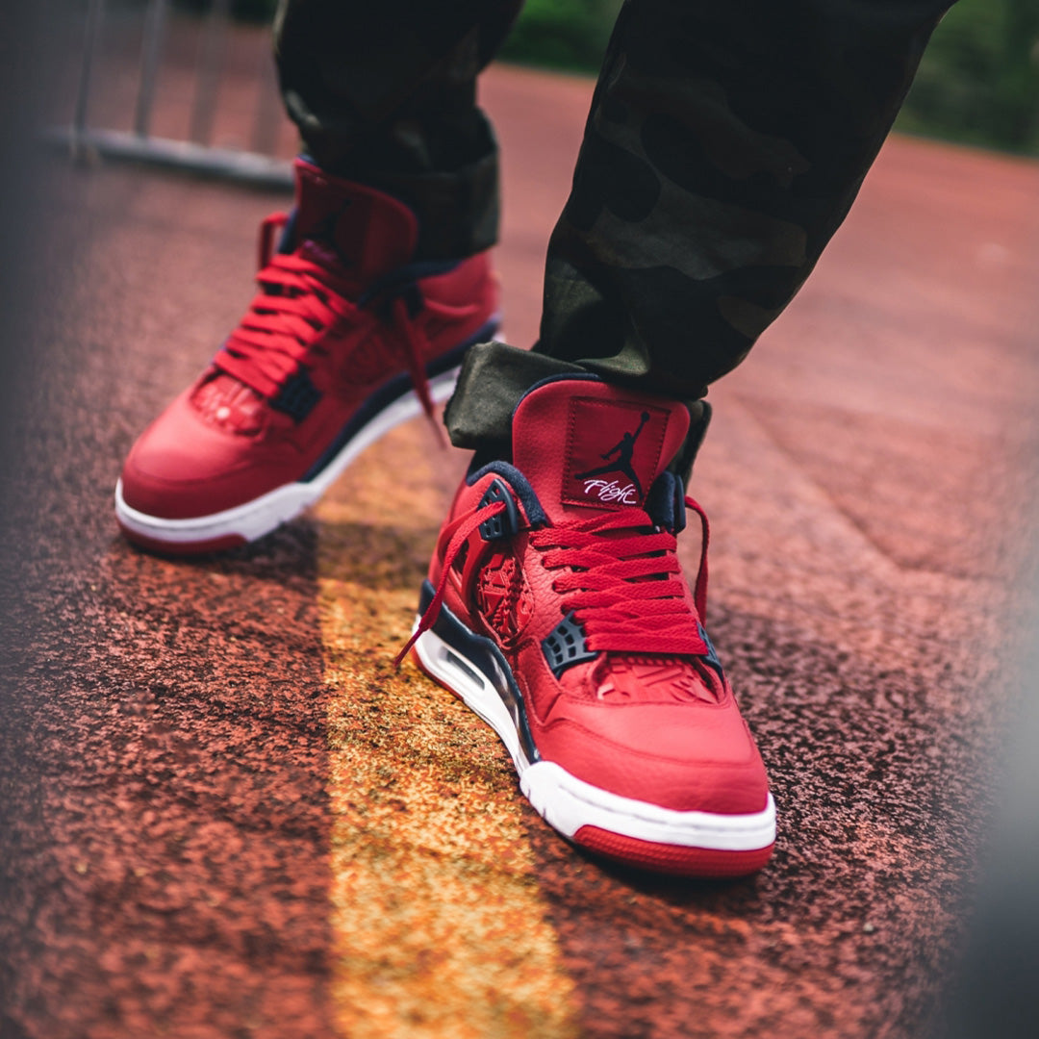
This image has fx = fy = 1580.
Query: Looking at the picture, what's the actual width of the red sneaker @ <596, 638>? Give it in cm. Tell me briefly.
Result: 13.2 centimeters or so.
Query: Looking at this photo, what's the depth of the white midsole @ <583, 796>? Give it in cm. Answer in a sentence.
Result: Its depth is about 70.1 centimeters.
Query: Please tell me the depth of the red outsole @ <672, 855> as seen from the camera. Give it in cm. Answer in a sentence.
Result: I'd say 68.3 centimeters.
